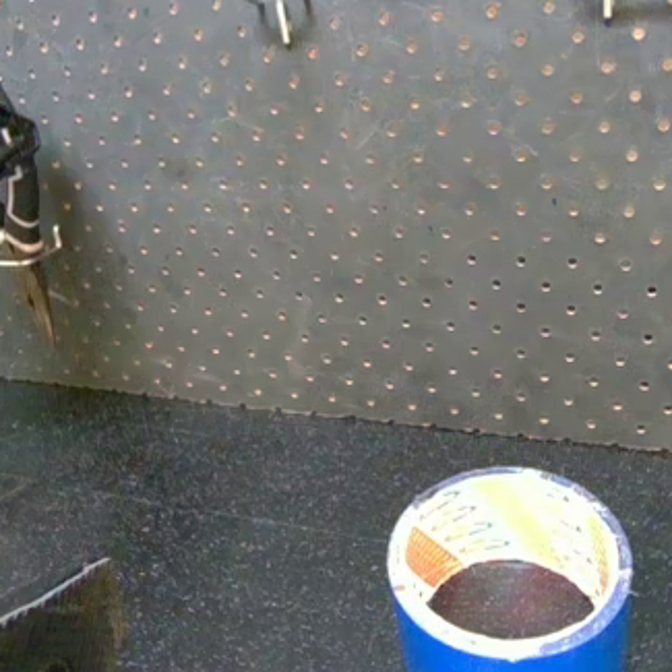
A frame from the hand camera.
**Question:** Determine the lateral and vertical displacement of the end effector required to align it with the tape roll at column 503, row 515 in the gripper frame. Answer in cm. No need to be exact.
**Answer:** Move the gripper 3 cm right and 12 cm down.

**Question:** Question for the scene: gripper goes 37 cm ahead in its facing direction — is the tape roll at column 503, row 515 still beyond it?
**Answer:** No

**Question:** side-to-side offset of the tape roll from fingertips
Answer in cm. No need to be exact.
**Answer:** For the tape roll: 3 cm right.

